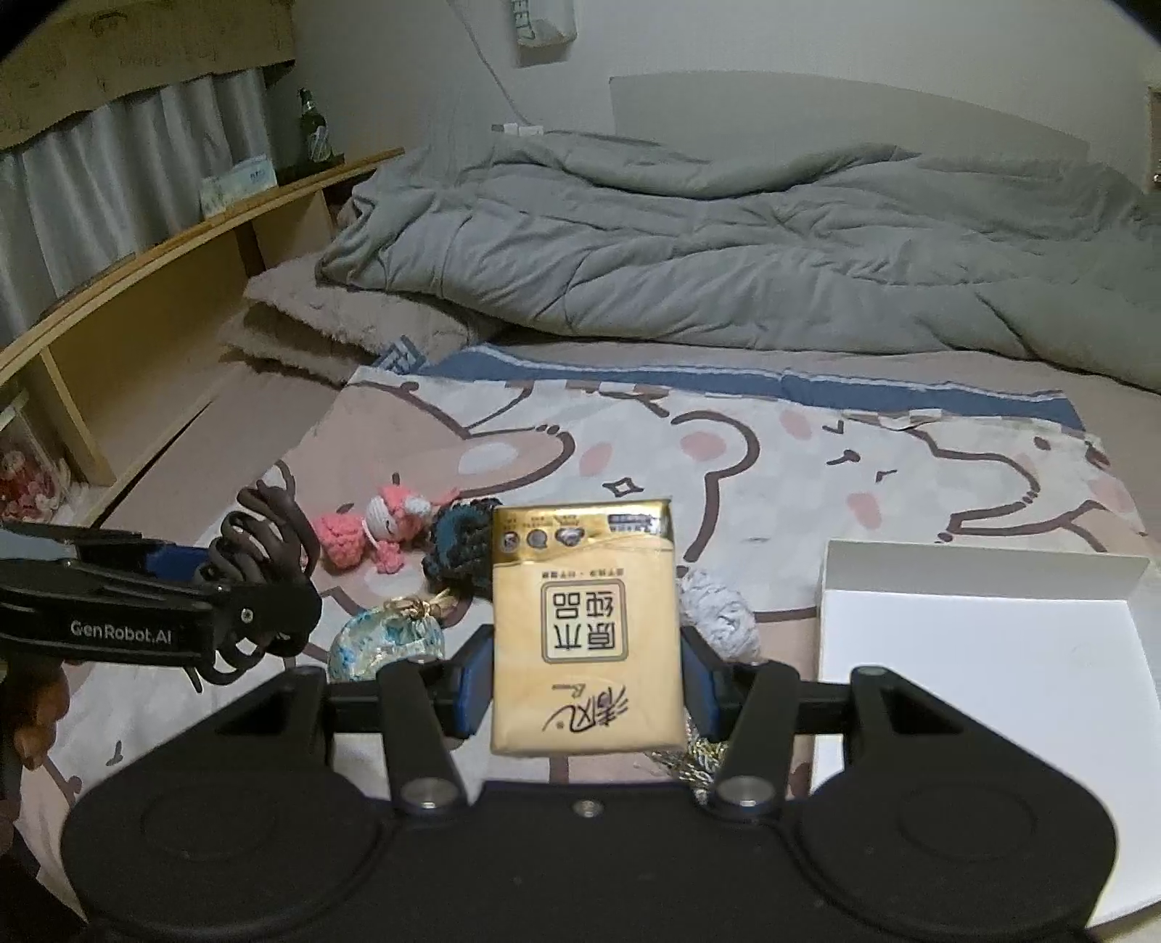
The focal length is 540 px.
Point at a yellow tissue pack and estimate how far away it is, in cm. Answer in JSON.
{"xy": [582, 577], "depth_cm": 13.1}
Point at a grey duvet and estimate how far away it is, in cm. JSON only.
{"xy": [876, 246], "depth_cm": 65.6}
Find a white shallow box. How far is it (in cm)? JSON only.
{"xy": [1042, 643], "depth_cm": 28.7}
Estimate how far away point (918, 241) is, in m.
0.63
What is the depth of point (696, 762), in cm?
25.4
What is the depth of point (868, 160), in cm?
79.4
